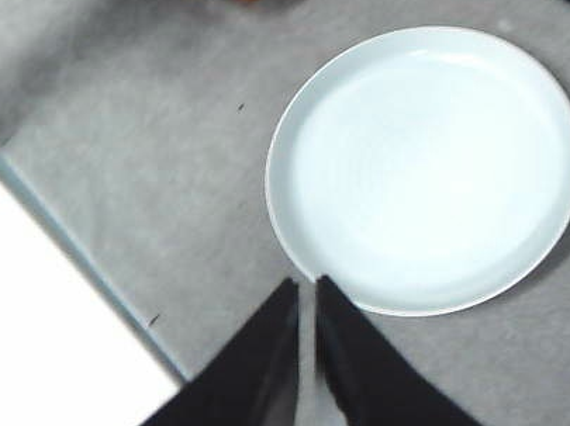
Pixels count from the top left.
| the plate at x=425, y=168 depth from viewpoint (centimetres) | 38.6 |
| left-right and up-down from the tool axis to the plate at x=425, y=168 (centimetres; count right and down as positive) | (7.4, 8.0) |
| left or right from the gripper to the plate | right |
